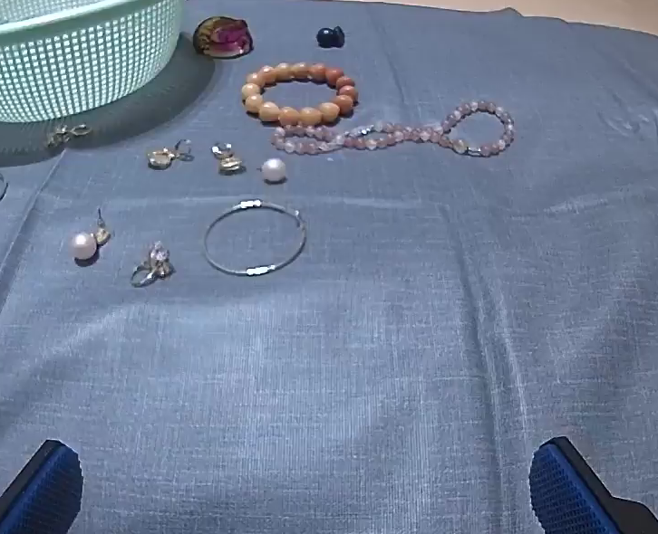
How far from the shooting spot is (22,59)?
0.835ft

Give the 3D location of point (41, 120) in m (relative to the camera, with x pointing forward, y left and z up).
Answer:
(0.308, 0.179, 0.094)

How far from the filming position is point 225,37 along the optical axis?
0.382 metres

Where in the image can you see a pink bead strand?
(391,138)

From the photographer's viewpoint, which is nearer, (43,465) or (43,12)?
(43,465)

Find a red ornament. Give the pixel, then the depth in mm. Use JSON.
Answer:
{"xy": [221, 38], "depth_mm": 380}

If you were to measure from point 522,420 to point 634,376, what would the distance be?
5.5cm

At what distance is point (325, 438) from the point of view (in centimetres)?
17.7

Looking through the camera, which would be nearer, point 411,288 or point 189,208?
point 411,288

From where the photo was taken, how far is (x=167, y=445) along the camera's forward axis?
17.2 cm

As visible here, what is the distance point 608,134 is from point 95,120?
1.052ft

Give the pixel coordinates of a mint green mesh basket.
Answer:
(56,41)

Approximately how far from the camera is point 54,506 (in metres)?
0.086

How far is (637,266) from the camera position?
0.773 ft

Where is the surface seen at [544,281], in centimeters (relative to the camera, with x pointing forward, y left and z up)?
(22.6, -9.2, -0.5)

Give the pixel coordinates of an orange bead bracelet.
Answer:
[301,90]

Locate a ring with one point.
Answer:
(153,264)

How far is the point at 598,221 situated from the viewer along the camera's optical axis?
0.258 meters

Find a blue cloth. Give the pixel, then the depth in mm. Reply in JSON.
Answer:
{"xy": [391, 321], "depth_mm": 209}

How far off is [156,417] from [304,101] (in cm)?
22.3

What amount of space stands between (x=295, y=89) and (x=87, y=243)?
0.591 feet

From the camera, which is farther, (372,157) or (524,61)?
(524,61)

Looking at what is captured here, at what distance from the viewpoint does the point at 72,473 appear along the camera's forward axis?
0.315 feet
